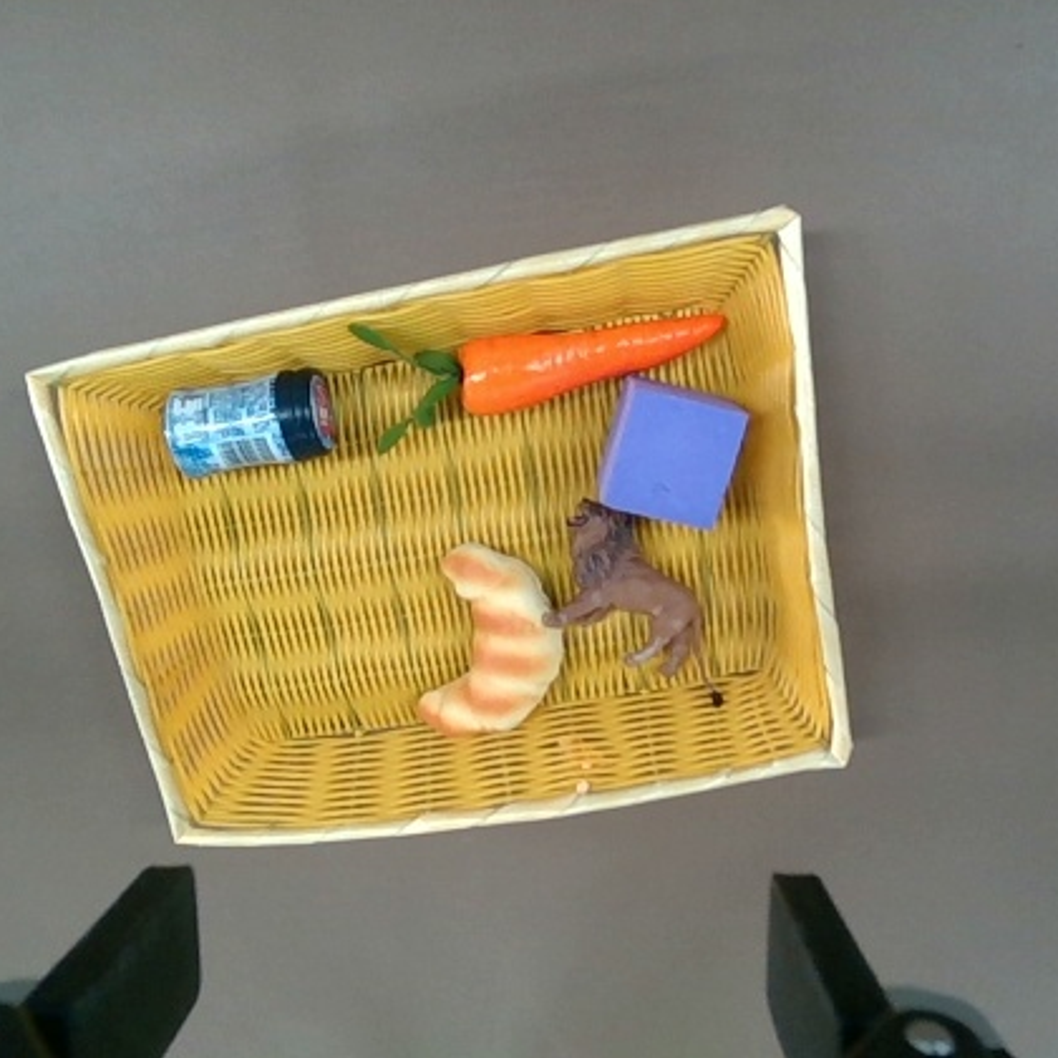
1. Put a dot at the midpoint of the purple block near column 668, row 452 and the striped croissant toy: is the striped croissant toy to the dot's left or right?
Left
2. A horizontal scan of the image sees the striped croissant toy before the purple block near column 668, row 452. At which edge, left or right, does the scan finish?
Right
